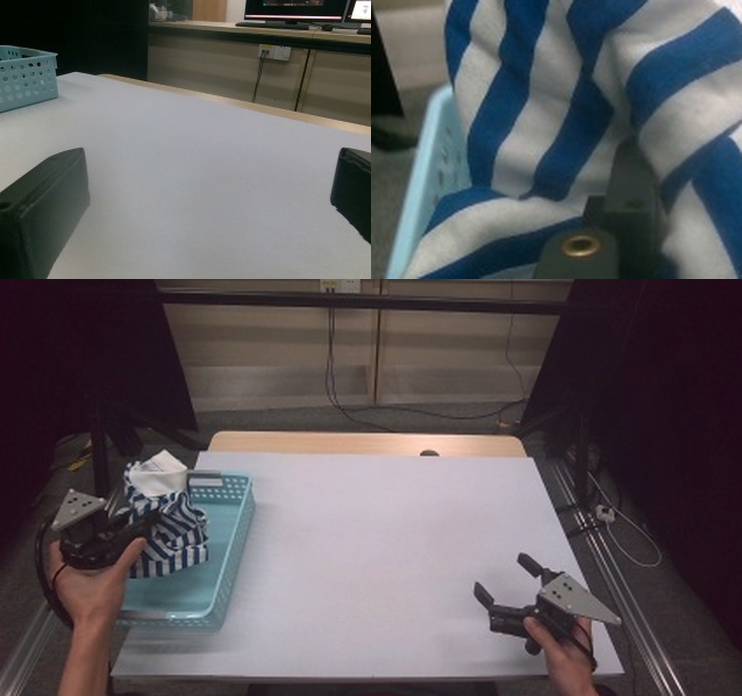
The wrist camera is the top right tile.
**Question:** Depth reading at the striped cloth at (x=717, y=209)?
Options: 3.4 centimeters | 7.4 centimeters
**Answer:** 7.4 centimeters

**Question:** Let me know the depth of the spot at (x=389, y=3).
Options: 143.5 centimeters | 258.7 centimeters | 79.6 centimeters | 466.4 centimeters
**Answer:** 143.5 centimeters

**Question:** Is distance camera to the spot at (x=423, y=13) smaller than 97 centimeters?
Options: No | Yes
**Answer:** No

